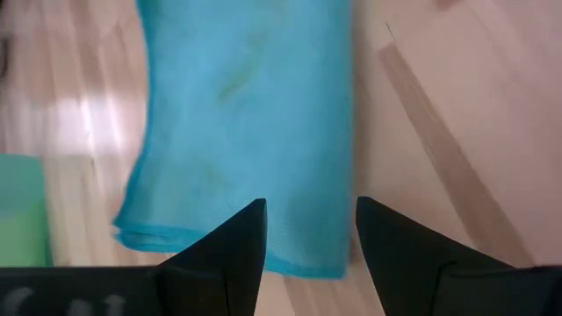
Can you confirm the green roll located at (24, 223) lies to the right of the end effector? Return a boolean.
false
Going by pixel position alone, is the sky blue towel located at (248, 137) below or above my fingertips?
above
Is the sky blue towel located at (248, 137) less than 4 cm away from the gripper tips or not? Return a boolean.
false
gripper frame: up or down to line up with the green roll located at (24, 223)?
down
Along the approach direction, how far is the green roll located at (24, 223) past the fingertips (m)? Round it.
0.18
